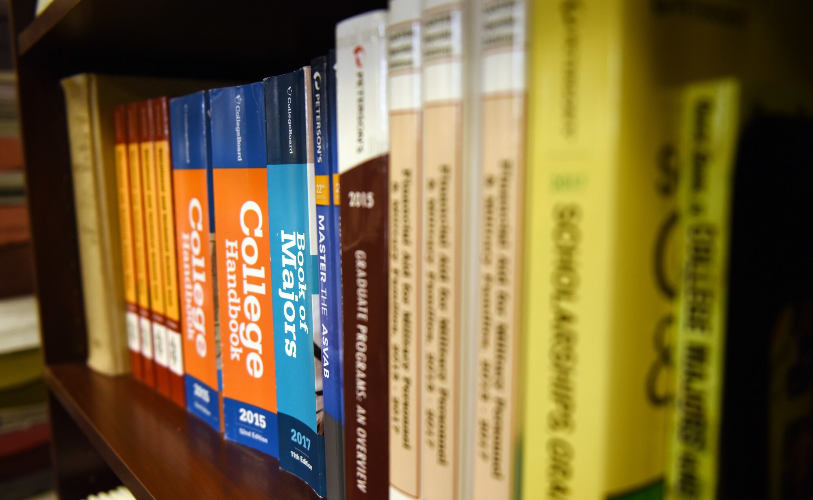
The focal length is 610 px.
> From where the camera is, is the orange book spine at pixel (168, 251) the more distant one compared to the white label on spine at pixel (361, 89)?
yes
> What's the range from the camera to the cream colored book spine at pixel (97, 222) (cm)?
Its depth is about 59.1 centimetres.
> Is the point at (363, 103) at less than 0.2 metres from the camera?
no
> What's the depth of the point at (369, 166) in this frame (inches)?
Around 13.3 inches.
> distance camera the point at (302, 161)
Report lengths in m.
About 0.387 metres from the camera.
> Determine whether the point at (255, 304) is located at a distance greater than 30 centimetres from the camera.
yes
